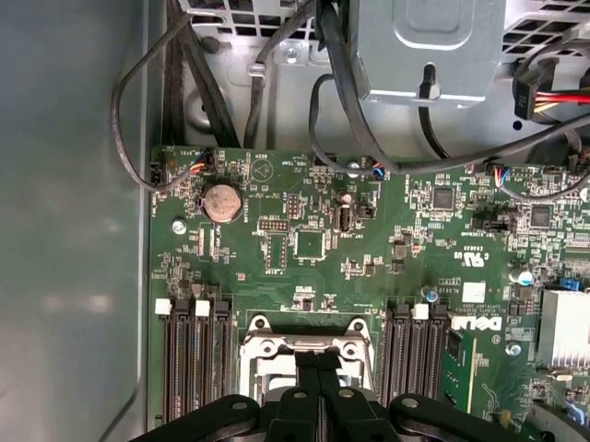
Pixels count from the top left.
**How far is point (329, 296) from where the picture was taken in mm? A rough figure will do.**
206 millimetres

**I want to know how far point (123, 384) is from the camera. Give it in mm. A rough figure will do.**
181 millimetres

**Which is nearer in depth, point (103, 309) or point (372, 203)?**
point (103, 309)

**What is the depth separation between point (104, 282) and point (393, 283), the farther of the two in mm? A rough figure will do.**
48 millimetres

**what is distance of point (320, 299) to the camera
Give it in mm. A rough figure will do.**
206 millimetres

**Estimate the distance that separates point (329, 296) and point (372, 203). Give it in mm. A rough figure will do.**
58 millimetres

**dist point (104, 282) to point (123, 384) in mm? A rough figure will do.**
59 millimetres

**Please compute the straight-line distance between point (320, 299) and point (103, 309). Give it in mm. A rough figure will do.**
109 millimetres

